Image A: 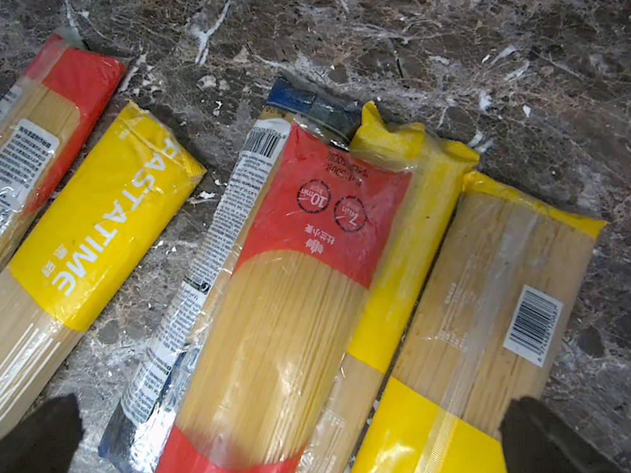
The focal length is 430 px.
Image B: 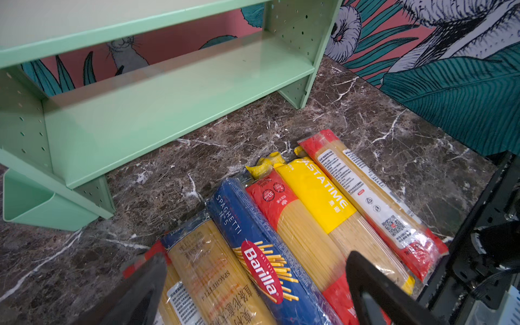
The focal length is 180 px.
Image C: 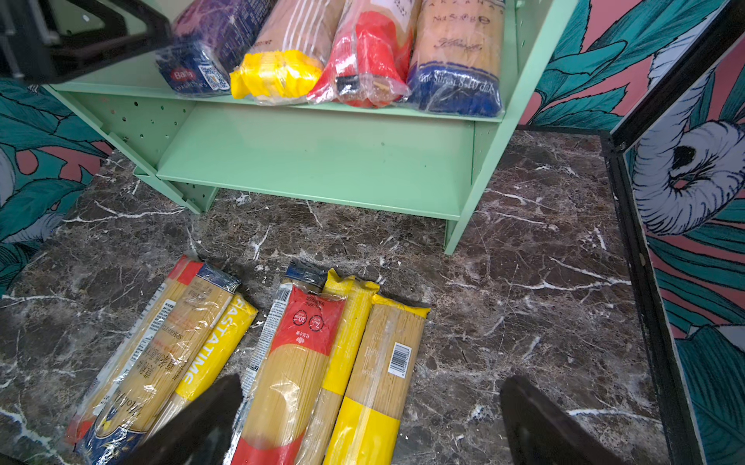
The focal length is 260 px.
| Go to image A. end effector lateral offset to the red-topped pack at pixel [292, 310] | 5 mm right |
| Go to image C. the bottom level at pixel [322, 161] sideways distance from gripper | 67 mm left |
